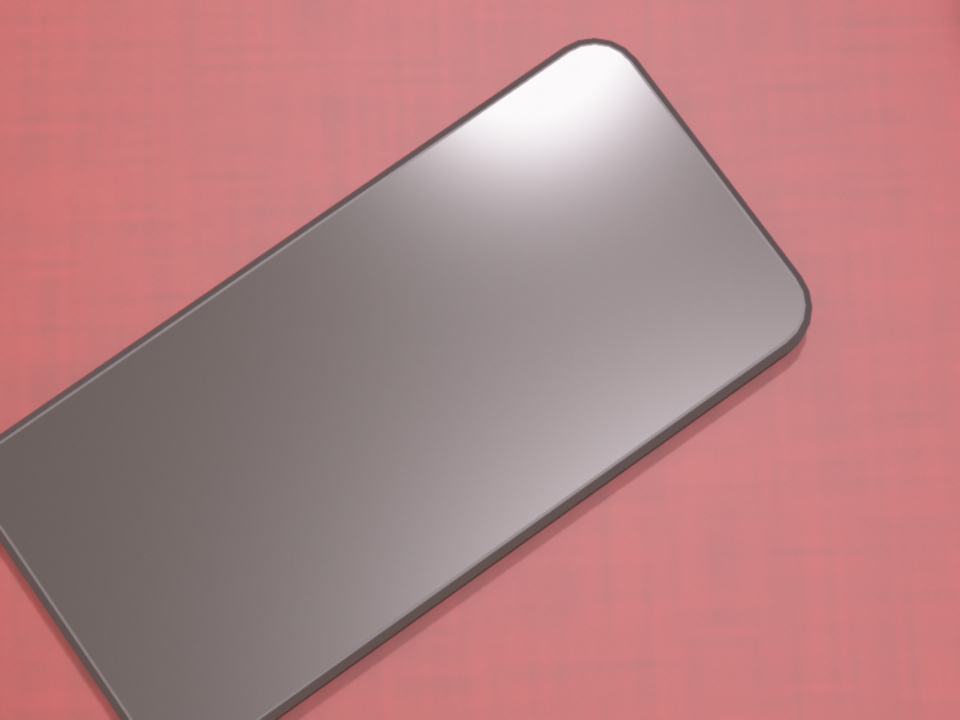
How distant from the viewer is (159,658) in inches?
15.28

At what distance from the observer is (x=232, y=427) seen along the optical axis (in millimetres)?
396

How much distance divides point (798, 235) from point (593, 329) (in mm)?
45

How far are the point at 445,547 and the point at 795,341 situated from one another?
0.245 feet

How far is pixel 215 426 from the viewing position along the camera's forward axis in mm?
396

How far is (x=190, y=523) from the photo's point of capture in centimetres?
39.2

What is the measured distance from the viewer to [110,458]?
15.52 inches

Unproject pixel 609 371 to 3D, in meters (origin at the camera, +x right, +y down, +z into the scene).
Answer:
(0.024, 0.002, 0.398)

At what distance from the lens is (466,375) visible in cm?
39.8

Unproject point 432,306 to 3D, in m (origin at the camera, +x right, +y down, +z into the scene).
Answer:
(-0.009, -0.010, 0.400)

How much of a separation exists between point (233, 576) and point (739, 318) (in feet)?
0.339

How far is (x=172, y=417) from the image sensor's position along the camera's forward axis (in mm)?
396

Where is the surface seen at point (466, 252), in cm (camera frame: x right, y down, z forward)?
(-0.2, -2.0, 40.2)

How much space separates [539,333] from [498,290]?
1.1cm

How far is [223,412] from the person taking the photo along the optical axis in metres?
0.396

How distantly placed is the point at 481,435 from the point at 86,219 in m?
0.086

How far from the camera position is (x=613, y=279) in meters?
0.401

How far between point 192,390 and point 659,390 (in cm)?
8.5
